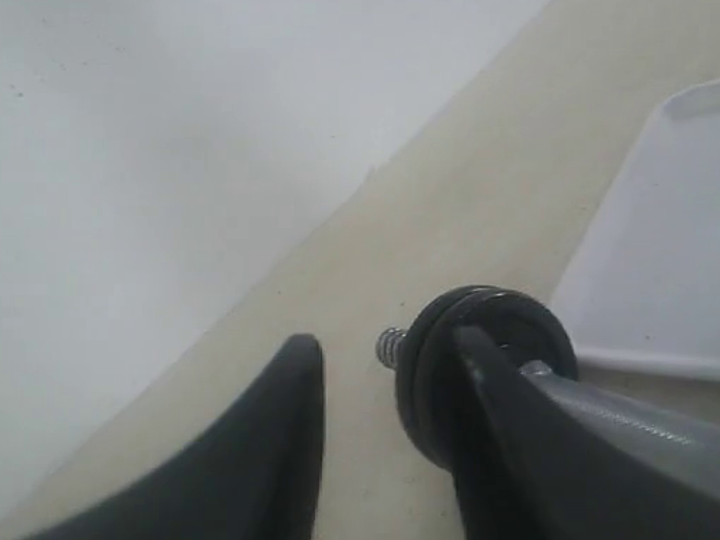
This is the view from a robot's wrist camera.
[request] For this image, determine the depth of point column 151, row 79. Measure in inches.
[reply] It's roughly 23.9 in from the lens.
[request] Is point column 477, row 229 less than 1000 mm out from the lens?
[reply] yes
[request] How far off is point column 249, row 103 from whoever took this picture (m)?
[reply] About 0.656 m from the camera.
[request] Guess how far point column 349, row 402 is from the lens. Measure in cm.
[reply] I'd estimate 47.4 cm.
